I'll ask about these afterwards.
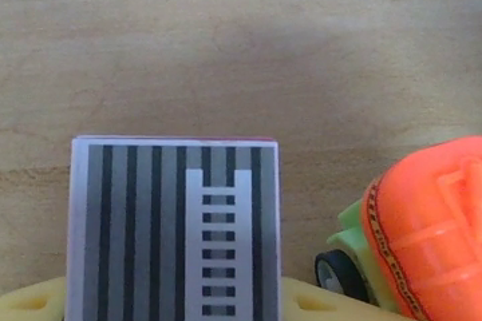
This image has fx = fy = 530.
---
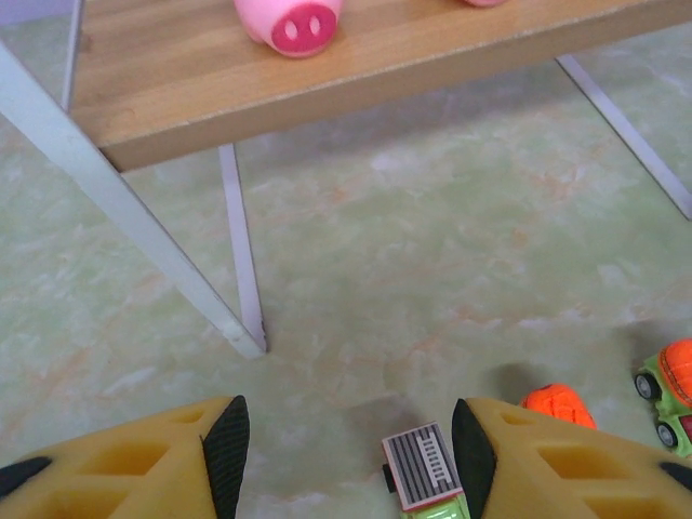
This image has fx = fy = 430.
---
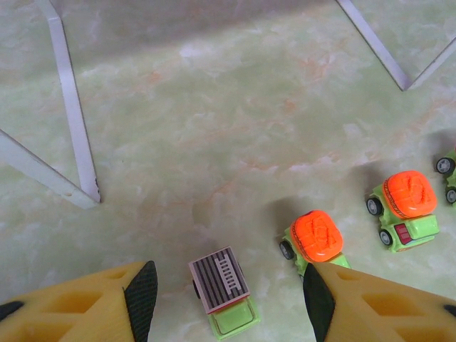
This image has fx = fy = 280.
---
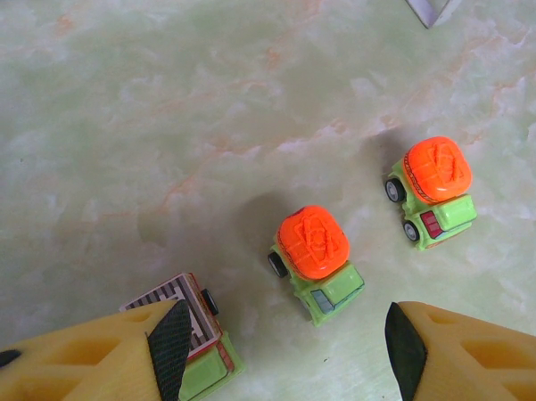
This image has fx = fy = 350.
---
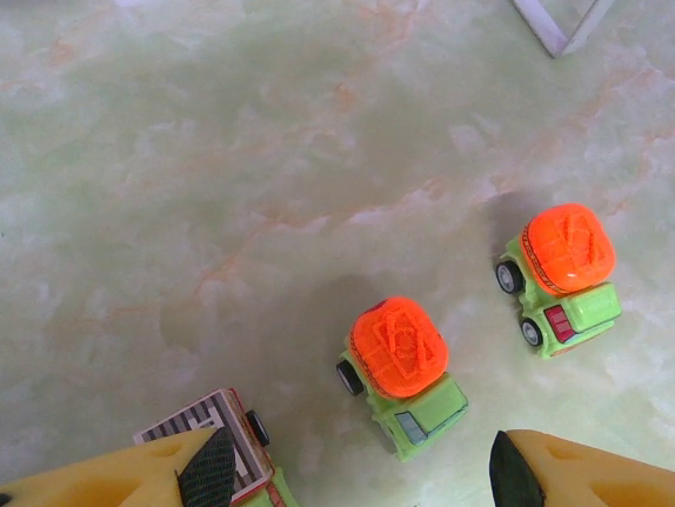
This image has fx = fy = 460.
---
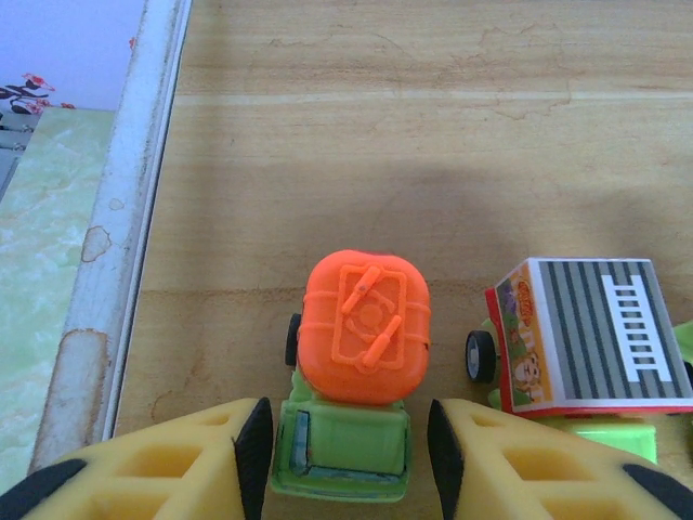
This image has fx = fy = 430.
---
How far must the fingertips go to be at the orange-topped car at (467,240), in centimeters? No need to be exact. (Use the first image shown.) 5 cm
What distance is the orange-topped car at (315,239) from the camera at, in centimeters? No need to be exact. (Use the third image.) 16 cm
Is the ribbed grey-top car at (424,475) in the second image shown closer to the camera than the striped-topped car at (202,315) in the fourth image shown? no
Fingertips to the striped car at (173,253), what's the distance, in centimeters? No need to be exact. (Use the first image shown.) 3 cm
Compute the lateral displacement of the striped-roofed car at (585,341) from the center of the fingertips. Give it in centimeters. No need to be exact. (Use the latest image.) right by 4 cm
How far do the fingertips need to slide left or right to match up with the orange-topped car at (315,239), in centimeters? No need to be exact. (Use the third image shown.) right by 5 cm
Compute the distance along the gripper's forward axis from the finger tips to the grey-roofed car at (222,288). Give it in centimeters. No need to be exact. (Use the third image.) 3 cm
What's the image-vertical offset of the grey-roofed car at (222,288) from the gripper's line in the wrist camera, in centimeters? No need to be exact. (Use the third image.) down by 6 cm
